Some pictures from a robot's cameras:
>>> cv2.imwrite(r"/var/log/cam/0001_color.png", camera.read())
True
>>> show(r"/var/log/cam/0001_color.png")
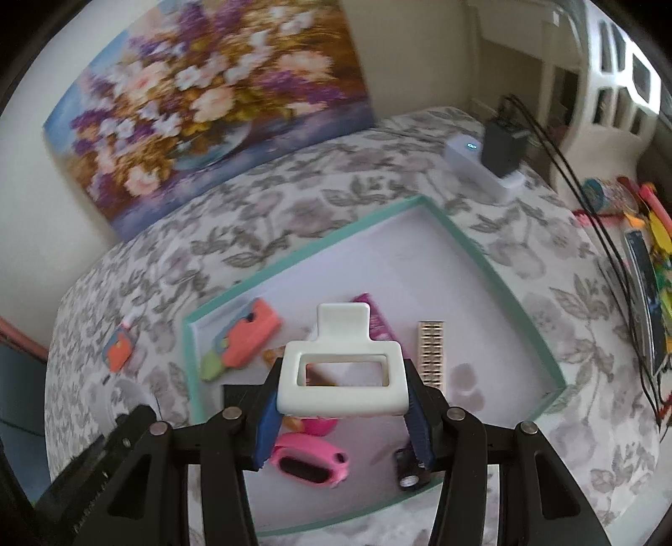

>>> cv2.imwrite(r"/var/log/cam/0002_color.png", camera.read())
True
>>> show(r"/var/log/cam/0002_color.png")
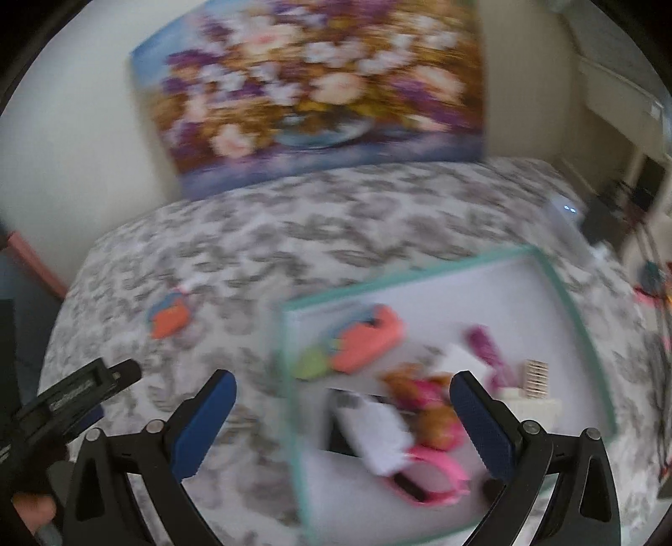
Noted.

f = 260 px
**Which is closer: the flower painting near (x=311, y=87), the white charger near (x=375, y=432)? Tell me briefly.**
the white charger

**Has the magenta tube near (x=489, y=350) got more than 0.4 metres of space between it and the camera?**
no

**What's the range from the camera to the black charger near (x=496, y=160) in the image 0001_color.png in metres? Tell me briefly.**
Somewhere near 0.223 metres.

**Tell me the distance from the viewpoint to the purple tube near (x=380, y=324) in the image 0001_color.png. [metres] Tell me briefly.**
0.211 metres, roughly.

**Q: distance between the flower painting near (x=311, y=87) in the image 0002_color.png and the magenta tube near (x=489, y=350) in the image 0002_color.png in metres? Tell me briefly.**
I get 0.420 metres.

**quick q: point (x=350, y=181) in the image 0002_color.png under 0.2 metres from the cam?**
no

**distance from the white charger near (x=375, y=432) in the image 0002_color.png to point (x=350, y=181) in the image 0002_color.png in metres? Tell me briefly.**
0.358 metres or so.

